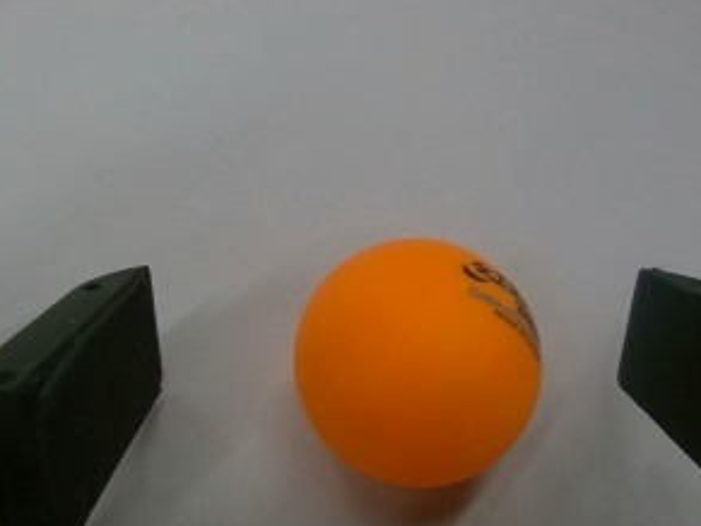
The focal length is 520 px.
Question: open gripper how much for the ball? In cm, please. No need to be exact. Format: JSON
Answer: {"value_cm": 4}

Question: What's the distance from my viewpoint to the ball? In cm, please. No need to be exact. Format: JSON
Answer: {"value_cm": 7}

